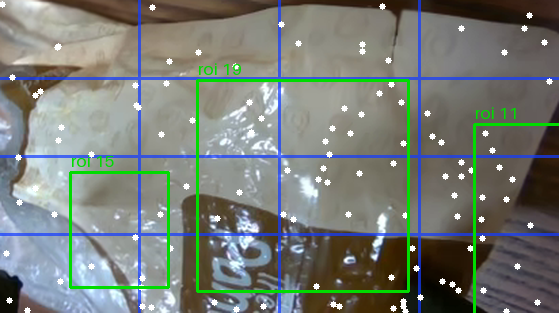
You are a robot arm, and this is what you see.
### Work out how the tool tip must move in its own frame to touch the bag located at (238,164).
My fingers reach the bag located at (238,164) once I move 0.004 m to the right, 0.025 m up and 0.014 m forward.

